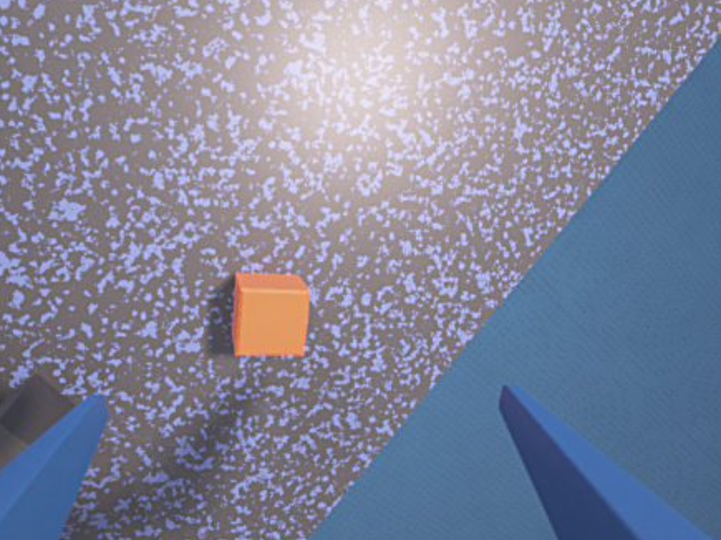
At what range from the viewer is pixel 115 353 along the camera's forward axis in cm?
21.2

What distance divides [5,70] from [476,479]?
177.9cm

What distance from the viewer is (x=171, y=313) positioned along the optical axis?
0.715 feet

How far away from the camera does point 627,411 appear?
1808 millimetres

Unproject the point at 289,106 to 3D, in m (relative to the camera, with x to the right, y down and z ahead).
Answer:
(-0.037, -0.084, 0.215)

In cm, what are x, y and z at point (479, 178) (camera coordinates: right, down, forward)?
(6.9, -5.5, 26.2)

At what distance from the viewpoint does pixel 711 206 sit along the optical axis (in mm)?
1702

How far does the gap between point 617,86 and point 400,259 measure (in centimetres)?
17.2

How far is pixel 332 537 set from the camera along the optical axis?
147.7 cm

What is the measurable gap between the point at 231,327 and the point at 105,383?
0.071 meters

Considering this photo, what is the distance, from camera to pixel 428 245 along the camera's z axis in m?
0.261

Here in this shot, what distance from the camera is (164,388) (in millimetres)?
226

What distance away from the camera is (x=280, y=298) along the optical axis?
202 millimetres
